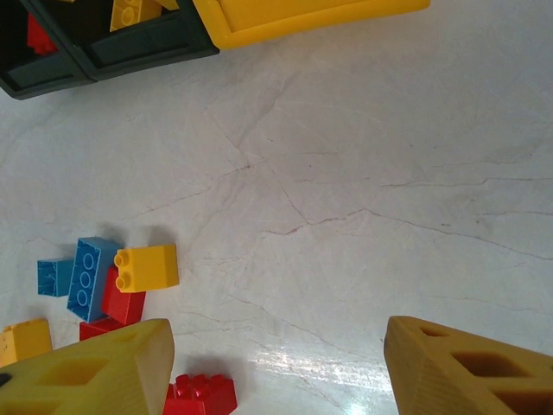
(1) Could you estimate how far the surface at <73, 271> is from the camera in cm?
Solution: 28.4
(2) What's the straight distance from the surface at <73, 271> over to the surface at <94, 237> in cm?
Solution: 3.3
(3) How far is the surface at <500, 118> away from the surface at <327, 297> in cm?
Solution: 13.1
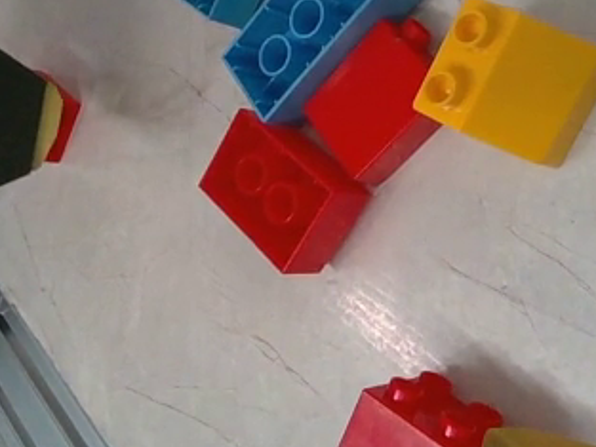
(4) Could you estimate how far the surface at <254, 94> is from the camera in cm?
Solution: 24.1
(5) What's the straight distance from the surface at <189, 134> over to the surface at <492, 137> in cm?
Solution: 13.6
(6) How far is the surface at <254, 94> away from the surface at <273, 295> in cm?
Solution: 7.1
